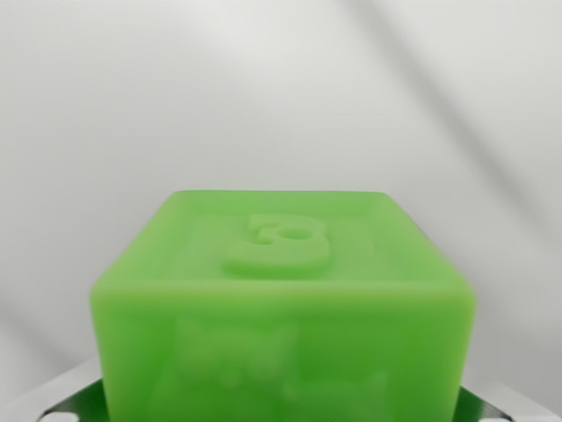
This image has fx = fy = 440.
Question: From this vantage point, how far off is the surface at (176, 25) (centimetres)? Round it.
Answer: Approximately 10 cm.

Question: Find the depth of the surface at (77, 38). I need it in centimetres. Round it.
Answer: 10 cm or so.

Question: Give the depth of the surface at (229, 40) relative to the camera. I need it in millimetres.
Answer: Close to 102 mm.

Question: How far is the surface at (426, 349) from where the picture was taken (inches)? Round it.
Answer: 3 in, roughly.

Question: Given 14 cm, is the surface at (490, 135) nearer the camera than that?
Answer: Yep

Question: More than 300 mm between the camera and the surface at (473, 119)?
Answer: Nope

